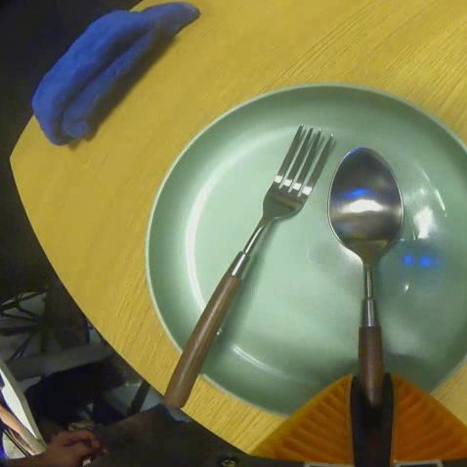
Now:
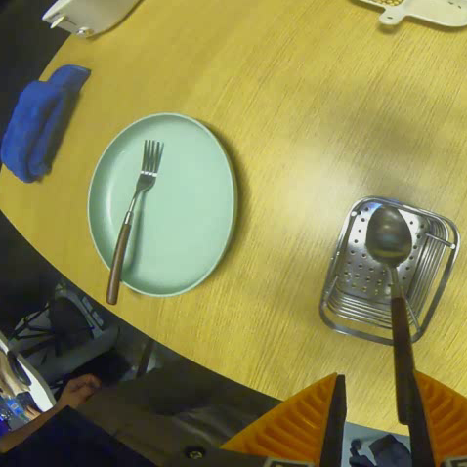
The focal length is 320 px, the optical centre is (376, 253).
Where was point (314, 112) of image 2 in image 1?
out of view
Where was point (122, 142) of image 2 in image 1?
[246, 118]
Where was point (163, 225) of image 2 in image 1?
[308, 287]
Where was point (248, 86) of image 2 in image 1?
out of view
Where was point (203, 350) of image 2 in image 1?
out of view
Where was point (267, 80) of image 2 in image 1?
out of view
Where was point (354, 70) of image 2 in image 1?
out of view
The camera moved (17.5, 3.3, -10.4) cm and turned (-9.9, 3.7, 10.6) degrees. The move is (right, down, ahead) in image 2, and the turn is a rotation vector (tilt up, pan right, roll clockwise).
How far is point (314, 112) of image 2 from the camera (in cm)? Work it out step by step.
Same point in image 1: out of view, so can't triangulate
Depth ~ 27.5 cm
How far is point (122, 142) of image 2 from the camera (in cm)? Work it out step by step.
Same point in image 1: (246, 118)
Lens distortion: too large to triangulate
Depth ~ 24.7 cm
